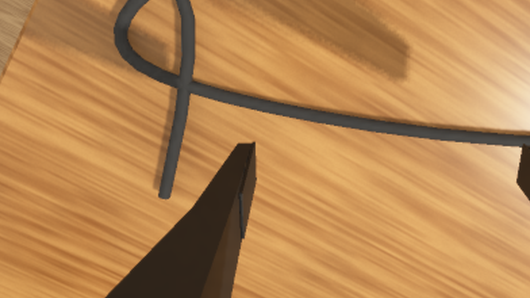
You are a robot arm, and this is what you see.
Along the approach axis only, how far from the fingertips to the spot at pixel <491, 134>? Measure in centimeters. 4.3
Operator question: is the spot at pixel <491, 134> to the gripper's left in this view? no
